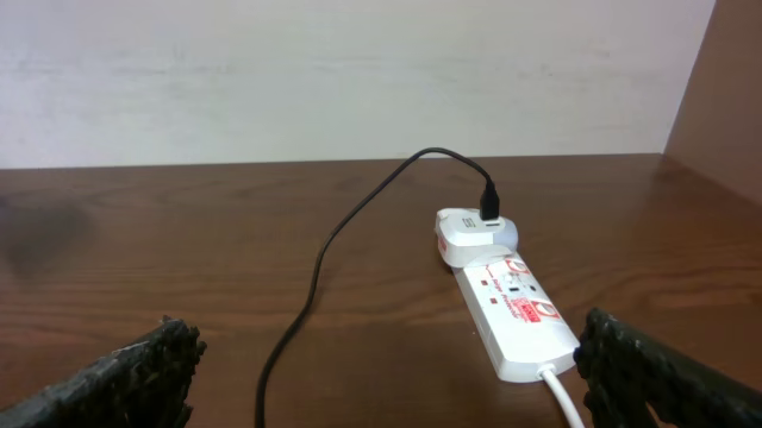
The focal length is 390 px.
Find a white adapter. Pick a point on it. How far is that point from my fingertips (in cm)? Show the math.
Where the fingertips would meet: pixel (376, 353), depth ~ 9.5 cm
White adapter: pixel (530, 340), depth ~ 27.7 cm
Forward = object depth - fingertip depth = 27.7 - 9.5 = 18.2 cm
Right of the fingertips ~ 11.1 cm
Down from the fingertips ~ 5.8 cm
Straight-line distance = sqrt(forward**2 + right**2 + down**2) = sqrt(18.2**2 + 11.1**2 + 5.8**2) = 22.1 cm
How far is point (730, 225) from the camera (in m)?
0.459
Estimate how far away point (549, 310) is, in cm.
30.0
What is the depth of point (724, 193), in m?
0.528
